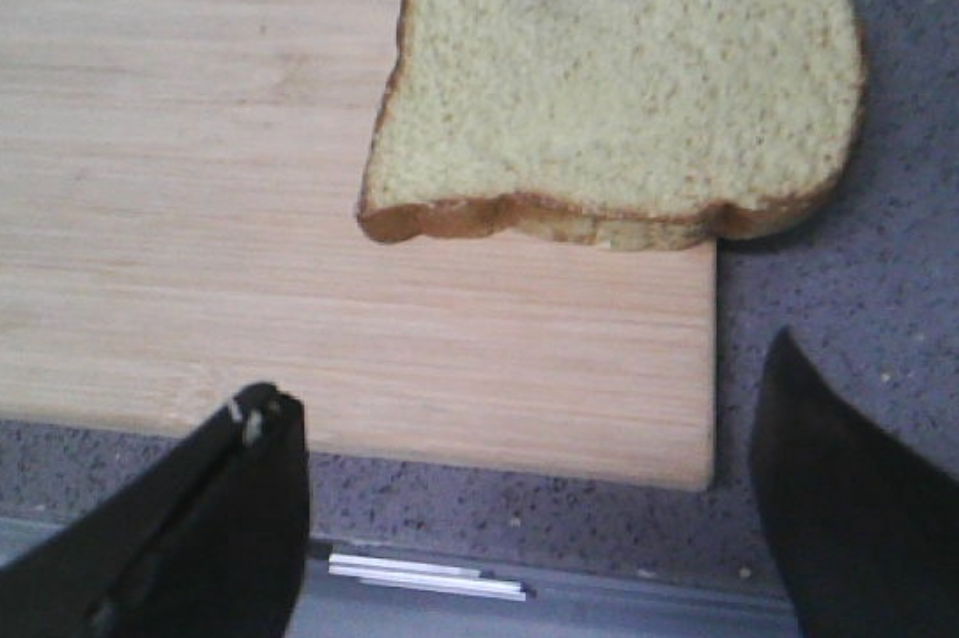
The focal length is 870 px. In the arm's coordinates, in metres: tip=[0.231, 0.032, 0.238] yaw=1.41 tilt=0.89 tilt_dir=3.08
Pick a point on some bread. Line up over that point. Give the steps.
Bread: at (611, 87)
Where the gripper would land: (592, 568)
Gap right in the image ≈ 0.016 m
Gap up in the image ≈ 0.126 m
Image right, in the arm's axes = (cos(yaw), sin(yaw)) = (cos(1.41), sin(1.41)) = (0.160, 0.987)
Image up, in the arm's axes = (-sin(yaw), cos(yaw)) = (-0.987, 0.160)
Move = gap right × image right + gap up × image up = 0.016 × (0.160, 0.987) + 0.126 × (-0.987, 0.160) = (-0.122, 0.036) m
Target = tip + move = (0.231, 0.032) + (-0.122, 0.036) = (0.109, 0.068) m
Distance to move = √((-0.122)² + 0.036²) = 0.127 m
Lined up before the move (within 0.02 m)? 0.127 ≥ 0.02, so no
